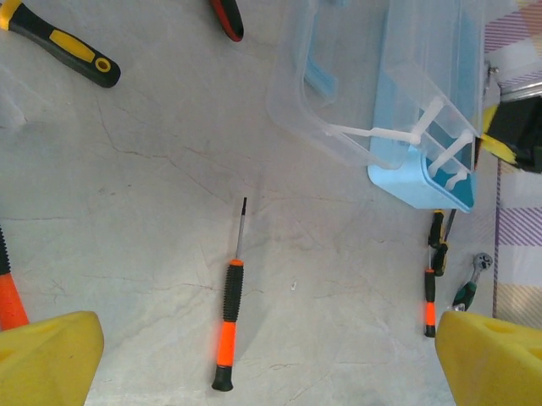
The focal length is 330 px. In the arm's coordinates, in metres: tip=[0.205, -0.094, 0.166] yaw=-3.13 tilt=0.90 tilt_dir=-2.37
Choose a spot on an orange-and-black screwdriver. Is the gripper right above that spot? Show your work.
Orange-and-black screwdriver: pixel (223, 384)
Where the gripper would land: (103, 283)
Offset right in the picture ≈ 0.082 m
Offset up in the picture ≈ -0.078 m
Picture right, in the arm's axes = (cos(yaw), sin(yaw)) = (cos(-3.13), sin(-3.13)) = (-1.000, -0.012)
Picture up, in the arm's axes = (-sin(yaw), cos(yaw)) = (0.012, -1.000)
Move = offset right × picture right + offset up × picture up = 0.082 × (-1.000, -0.012) + (-0.078) × (0.012, -1.000) = (-0.083, 0.077) m
New position = tip + move = (0.205, -0.094) + (-0.083, 0.077) = (0.122, -0.017) m
Distance to move = √((-0.083)² + 0.077²) = 0.113 m
Lined up (within 0.02 m)? 0.113 ≥ 0.02, so no
